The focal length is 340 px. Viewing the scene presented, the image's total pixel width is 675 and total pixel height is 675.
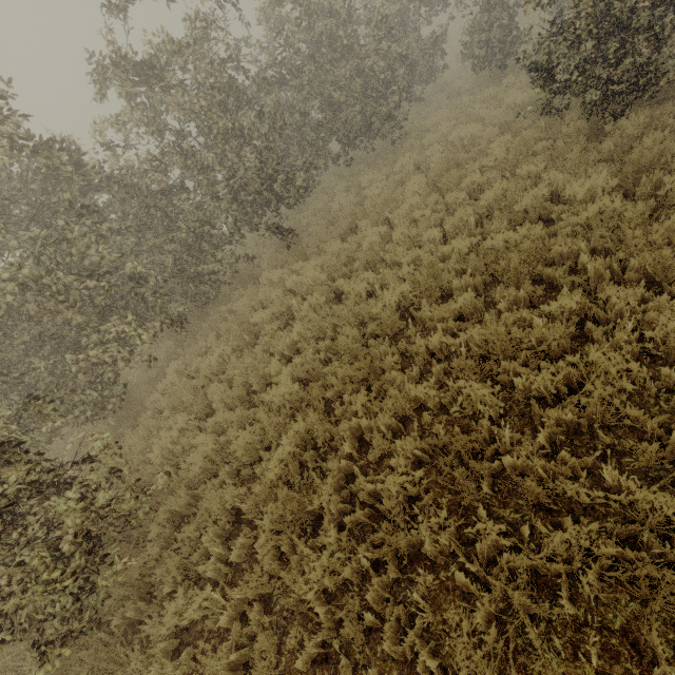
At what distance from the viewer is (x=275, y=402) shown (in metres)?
5.64

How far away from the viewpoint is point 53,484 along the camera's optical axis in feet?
14.9

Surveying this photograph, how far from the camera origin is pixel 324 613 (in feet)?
11.5

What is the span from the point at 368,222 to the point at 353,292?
9.11 feet

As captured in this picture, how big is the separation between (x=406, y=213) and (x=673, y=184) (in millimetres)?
4948

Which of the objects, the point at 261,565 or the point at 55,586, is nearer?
the point at 55,586

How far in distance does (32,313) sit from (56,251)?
1231mm

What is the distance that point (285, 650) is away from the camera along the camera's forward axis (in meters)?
3.60

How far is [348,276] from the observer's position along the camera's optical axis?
850 cm

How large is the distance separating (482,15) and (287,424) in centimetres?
1476

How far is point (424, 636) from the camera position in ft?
10.3

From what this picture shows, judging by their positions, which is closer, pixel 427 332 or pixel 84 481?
pixel 84 481

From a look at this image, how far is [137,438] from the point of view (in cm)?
673

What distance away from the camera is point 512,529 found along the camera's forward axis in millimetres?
3322

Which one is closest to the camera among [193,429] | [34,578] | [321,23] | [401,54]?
[34,578]

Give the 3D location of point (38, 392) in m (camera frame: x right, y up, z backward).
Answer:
(-6.58, -1.22, -7.43)

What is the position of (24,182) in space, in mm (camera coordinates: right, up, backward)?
(-6385, 3155, -6891)

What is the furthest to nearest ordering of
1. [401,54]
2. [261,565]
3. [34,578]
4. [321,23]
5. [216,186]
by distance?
[401,54] → [321,23] → [216,186] → [261,565] → [34,578]

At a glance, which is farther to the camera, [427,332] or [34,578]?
[427,332]

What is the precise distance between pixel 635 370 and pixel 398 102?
11.4m

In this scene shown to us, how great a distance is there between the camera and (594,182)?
18.3 feet

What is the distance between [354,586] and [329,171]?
47.2ft

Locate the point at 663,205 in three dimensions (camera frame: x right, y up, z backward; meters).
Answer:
(5.17, 2.10, -5.35)
